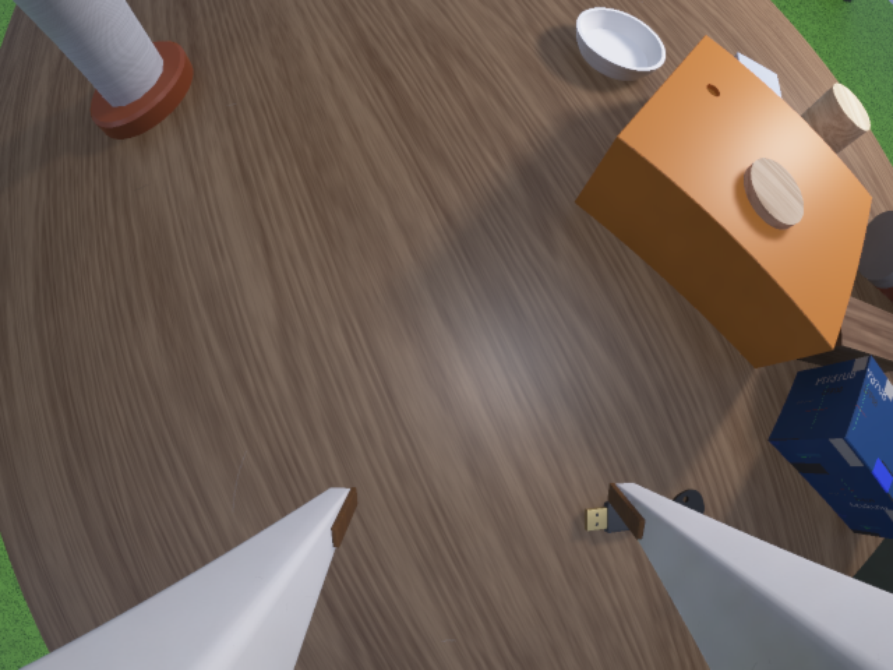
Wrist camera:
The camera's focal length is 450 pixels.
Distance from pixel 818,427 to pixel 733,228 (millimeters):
132mm
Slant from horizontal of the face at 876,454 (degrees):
0 degrees
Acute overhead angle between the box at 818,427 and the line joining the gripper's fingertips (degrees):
39 degrees
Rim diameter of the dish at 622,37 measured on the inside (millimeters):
68mm
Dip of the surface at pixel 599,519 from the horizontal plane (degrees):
0 degrees
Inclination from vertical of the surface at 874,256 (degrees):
0 degrees
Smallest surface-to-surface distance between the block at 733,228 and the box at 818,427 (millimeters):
35mm
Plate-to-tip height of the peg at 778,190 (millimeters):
7mm
